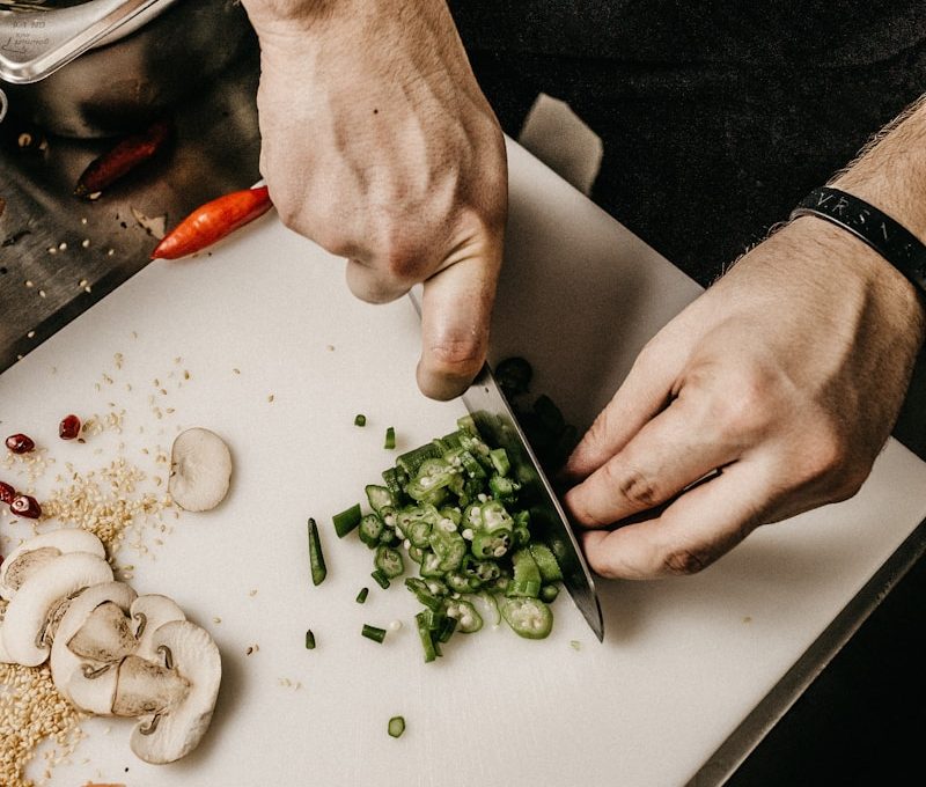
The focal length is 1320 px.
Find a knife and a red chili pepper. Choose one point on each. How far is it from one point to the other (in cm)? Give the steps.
Knife: at (534, 484), depth ~ 54.5 cm
Red chili pepper: at (213, 222), depth ~ 61.4 cm
Offset across the image ~ 18.6 cm
Depth offset = 61.4 - 54.5 = 6.9 cm
Total distance = sqrt(offset across the image**2 + depth offset**2) = sqrt(18.6**2 + 6.9**2) = 19.8 cm
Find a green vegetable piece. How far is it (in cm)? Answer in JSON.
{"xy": [316, 554], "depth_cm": 57.8}
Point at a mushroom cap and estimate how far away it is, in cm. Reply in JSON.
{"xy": [195, 701], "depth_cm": 55.1}
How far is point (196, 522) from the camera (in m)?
0.591
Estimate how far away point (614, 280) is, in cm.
61.8
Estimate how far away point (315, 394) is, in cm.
60.8
